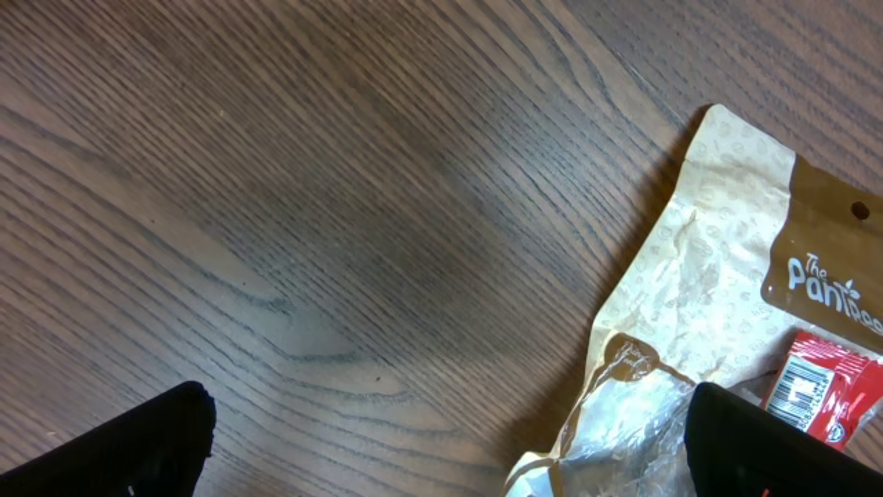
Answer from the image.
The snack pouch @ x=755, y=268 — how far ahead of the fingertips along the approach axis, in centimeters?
7.8 cm.
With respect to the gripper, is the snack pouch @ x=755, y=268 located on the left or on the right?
Right.
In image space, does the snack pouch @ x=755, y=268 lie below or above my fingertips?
Above.
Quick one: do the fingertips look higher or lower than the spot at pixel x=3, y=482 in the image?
Higher.
